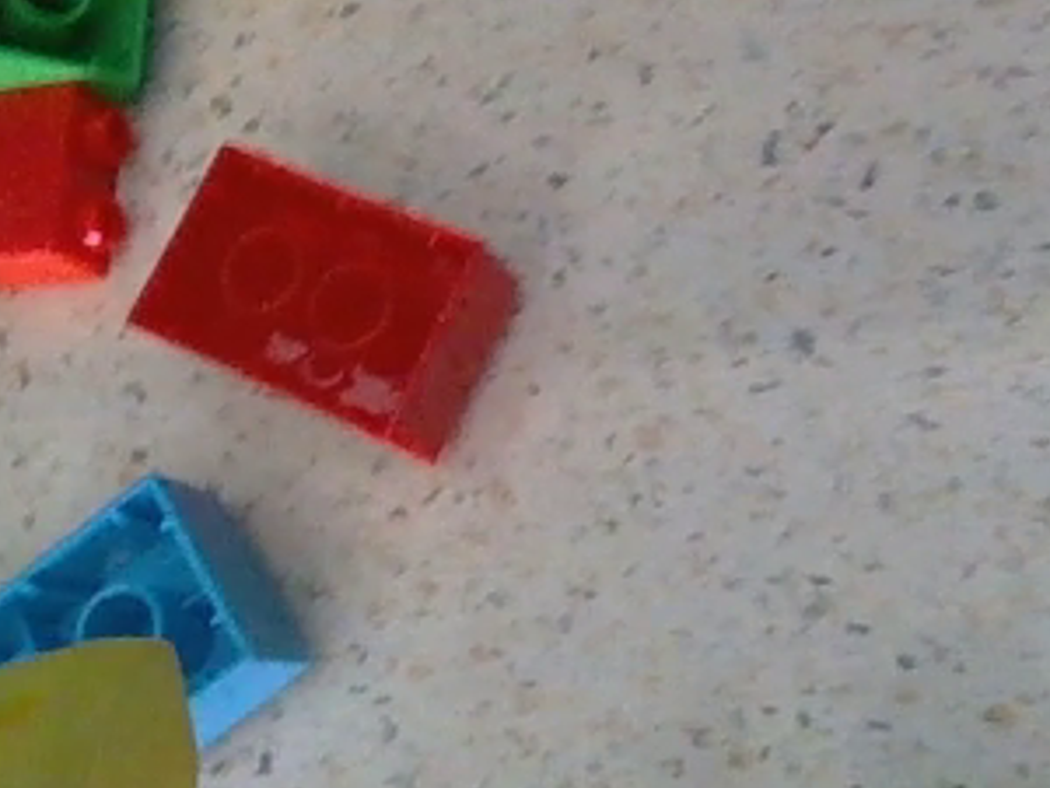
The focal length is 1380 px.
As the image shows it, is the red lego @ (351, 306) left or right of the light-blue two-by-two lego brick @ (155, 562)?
right

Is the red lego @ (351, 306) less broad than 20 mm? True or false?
false

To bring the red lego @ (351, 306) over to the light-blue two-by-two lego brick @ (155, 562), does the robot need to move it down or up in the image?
down

